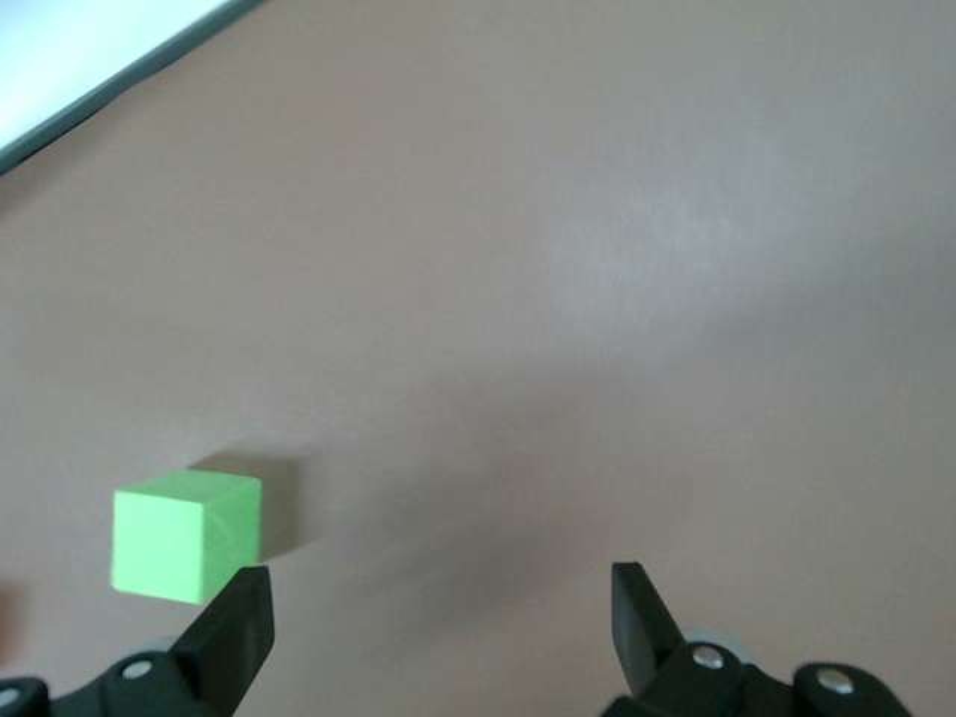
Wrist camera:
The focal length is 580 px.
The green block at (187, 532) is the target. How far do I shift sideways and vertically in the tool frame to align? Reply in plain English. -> In the gripper's frame, pointing the fingers straight at the green block at (187, 532) calls for a shift of 0.161 m left and 0.061 m down.
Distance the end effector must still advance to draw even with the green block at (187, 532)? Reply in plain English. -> Ignoring sideways offset, the green block at (187, 532) is ahead of the fingertips along the approach axis by 0.169 m.
